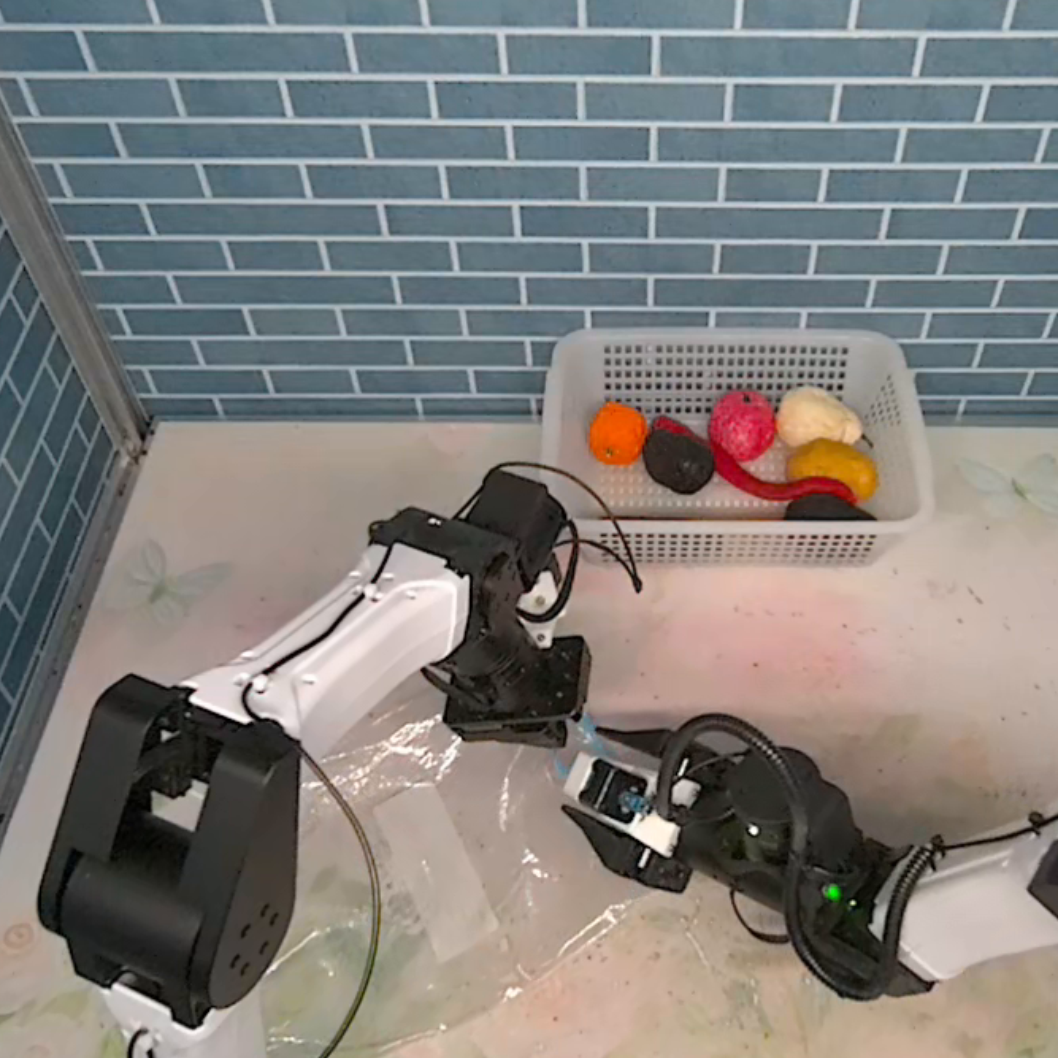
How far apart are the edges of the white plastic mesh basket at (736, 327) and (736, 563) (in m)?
0.242
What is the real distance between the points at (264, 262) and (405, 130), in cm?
20.7
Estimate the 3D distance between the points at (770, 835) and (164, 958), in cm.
34.7
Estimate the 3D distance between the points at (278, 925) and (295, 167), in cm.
72.9
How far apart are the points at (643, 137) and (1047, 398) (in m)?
0.539
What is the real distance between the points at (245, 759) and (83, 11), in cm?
72.0
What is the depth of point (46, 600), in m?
1.129
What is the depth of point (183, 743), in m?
0.529
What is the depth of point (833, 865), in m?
0.709
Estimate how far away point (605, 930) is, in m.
0.852
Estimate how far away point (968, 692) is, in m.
1.030
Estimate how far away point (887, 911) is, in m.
0.676
